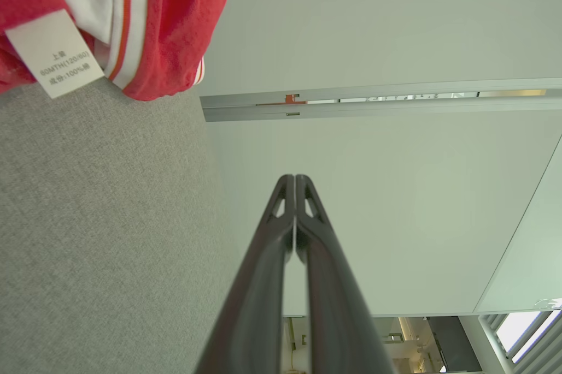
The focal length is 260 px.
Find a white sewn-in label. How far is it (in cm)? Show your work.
Position in the image: (53, 54)
Edge pixels: (28, 69), (82, 37)
Size in pixels = sqrt((82 - 28)^2 + (69 - 37)^2) = 63 px
Physical size: about 2.7 cm
Distance = focal length * physical size / size in pixels = 260 * 2.7 / 63 = 11.1 cm
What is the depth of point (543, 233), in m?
0.856
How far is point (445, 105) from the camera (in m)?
0.670
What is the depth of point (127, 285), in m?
0.209
